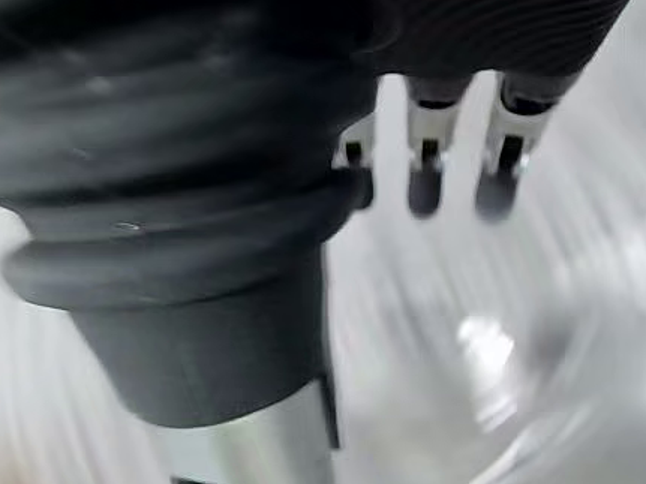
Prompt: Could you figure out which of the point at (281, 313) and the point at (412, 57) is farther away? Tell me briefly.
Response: Probably the point at (412, 57).

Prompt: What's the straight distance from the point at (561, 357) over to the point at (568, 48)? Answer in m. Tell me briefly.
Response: It's about 0.544m.

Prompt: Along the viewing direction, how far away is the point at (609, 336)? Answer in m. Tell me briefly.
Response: I'd estimate 0.510m.

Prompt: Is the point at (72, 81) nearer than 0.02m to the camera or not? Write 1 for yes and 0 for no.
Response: 0

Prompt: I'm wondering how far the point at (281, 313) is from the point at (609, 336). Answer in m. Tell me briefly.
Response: About 0.575m apart.

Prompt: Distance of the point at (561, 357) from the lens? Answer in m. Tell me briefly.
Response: 0.533m or so.

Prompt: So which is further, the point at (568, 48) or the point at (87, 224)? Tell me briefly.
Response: Looks like the point at (568, 48).

